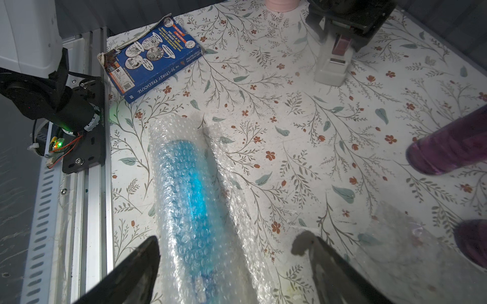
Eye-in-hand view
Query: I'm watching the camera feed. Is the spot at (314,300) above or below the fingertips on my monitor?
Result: Below
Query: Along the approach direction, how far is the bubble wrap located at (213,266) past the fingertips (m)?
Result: Approx. 0.058 metres
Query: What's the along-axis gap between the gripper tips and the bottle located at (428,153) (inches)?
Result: Approx. 5.9 inches
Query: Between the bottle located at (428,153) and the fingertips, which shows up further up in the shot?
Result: The bottle located at (428,153)
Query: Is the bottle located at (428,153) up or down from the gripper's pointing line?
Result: Down
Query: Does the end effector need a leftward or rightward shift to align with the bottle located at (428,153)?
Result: Right
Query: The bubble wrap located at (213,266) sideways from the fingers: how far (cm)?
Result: 2.7 centimetres left
